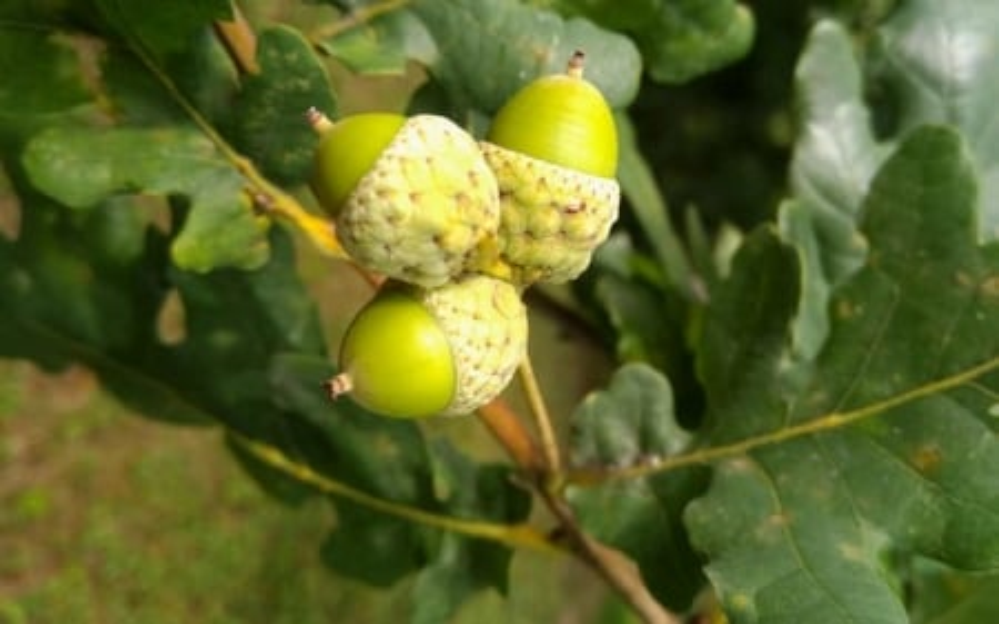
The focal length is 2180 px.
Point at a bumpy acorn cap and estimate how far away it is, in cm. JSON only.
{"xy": [420, 205], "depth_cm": 20.9}
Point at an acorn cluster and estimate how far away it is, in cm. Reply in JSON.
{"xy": [460, 236], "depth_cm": 21.2}
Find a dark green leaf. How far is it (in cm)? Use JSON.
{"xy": [829, 178], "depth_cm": 29.1}
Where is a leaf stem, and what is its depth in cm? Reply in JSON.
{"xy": [394, 507], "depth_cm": 30.1}
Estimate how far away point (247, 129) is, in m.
0.25
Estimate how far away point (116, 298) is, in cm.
29.4
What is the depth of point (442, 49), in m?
0.26
